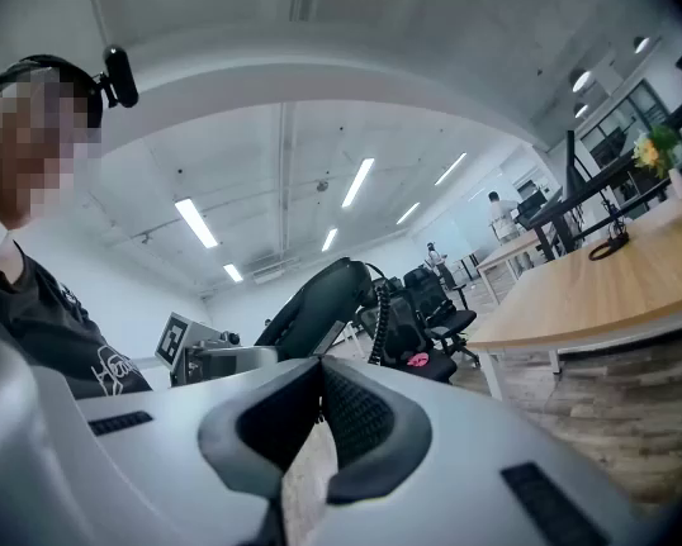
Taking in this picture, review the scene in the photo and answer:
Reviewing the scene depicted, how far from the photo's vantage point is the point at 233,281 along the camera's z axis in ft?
16.281

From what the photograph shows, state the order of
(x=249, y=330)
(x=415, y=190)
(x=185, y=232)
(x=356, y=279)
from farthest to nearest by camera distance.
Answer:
(x=415, y=190) > (x=249, y=330) > (x=185, y=232) > (x=356, y=279)

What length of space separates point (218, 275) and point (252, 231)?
1863mm

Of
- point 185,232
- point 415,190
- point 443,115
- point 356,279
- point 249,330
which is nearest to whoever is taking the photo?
point 356,279

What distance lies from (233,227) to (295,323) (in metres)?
3.825

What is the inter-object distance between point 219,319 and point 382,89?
582.8cm

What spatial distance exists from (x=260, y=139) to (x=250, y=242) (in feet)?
8.256

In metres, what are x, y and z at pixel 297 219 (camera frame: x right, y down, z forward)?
(-1.055, -1.292, 4.437)

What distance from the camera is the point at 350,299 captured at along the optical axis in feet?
0.579

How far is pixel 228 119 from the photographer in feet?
5.100

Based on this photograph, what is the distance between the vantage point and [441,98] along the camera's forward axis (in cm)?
111.2

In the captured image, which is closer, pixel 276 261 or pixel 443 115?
pixel 443 115

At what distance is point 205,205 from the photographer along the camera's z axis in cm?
246.5

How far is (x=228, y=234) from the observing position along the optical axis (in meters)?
3.399

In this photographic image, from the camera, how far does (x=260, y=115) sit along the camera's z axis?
1702 millimetres

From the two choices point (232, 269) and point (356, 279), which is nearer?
point (356, 279)

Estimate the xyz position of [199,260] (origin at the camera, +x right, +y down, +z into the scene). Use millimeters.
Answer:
(-3054, -242, 3513)

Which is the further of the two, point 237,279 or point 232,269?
point 237,279

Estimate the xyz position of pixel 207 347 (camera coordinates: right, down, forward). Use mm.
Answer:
(-149, 87, 180)

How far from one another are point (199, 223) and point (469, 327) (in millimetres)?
3917

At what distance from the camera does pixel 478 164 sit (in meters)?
4.363

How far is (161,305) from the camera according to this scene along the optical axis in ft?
8.789

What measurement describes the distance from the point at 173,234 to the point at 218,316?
9.728 ft
